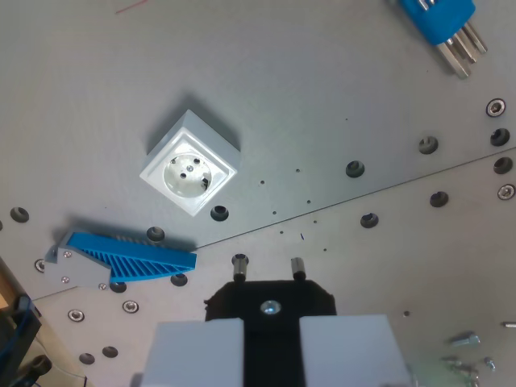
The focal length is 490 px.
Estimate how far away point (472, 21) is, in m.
0.41
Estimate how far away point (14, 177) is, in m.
0.47
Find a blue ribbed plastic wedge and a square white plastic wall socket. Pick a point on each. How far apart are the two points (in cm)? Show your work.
Blue ribbed plastic wedge: pixel (133, 261), depth ≈ 48.2 cm
Square white plastic wall socket: pixel (192, 163), depth ≈ 42.7 cm
Gap in the image plane ≈ 11.2 cm
Depth gap = 48.2 - 42.7 = 5.5 cm
Total distance = √(gap in the image plane² + depth gap²) = √(11.2² + 5.5²) = 12.5 cm
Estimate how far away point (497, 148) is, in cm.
46.4
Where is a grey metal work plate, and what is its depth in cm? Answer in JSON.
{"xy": [319, 85], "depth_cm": 42.9}
